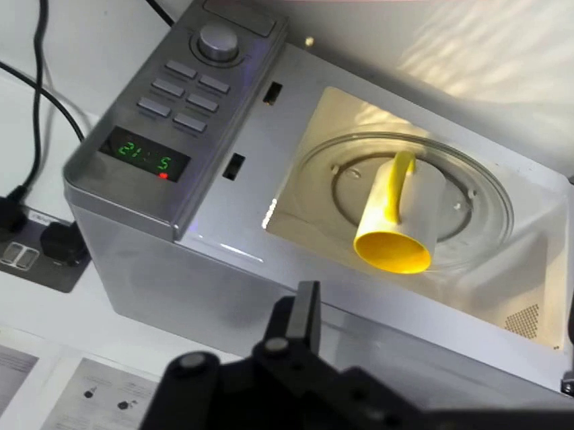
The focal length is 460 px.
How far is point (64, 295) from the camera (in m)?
0.540
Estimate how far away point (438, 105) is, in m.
0.479
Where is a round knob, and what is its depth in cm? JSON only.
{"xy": [217, 38], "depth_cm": 36.8}
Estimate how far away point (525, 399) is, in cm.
40.2
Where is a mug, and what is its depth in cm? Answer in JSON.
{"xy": [396, 233], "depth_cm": 43.0}
